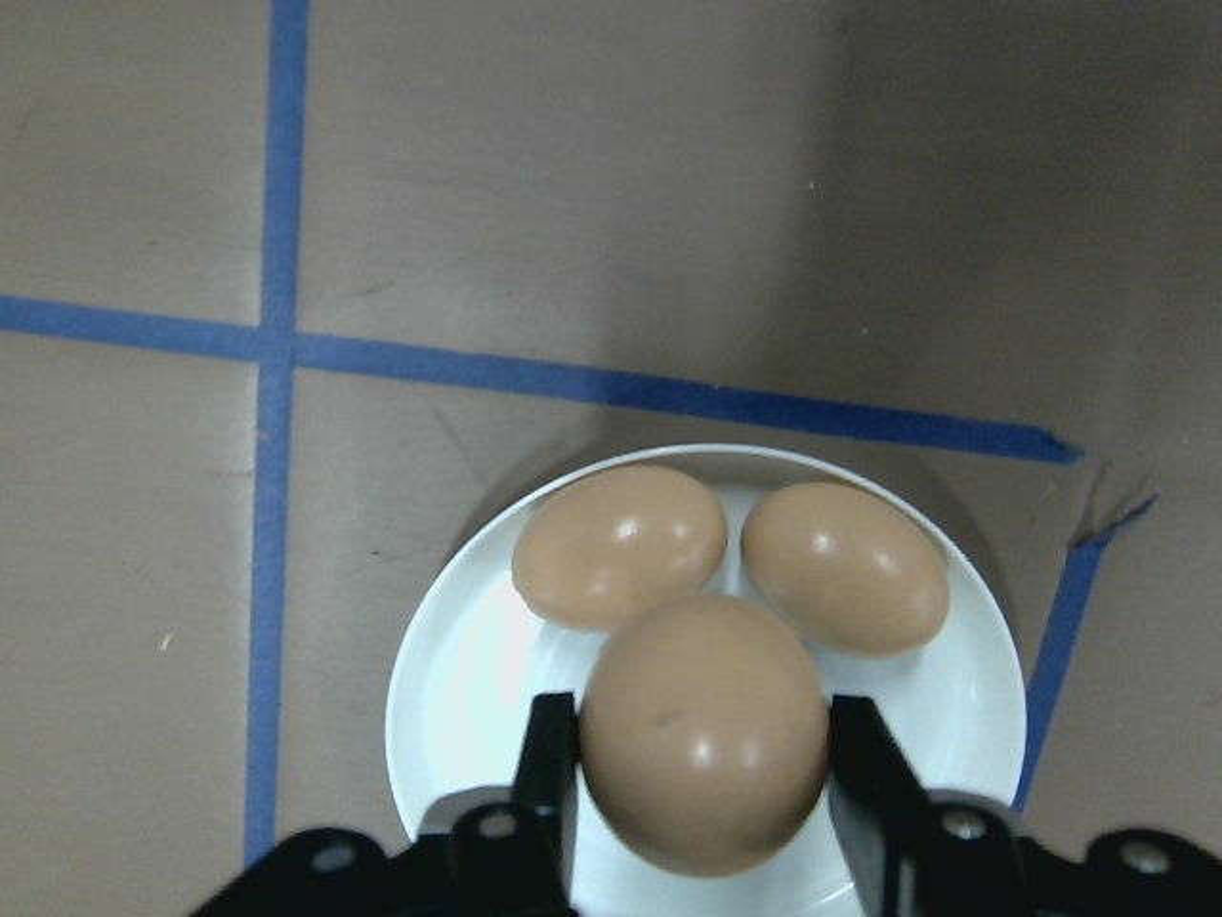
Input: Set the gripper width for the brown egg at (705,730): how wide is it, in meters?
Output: 0.037 m
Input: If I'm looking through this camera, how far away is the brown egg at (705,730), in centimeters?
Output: 12.4 cm
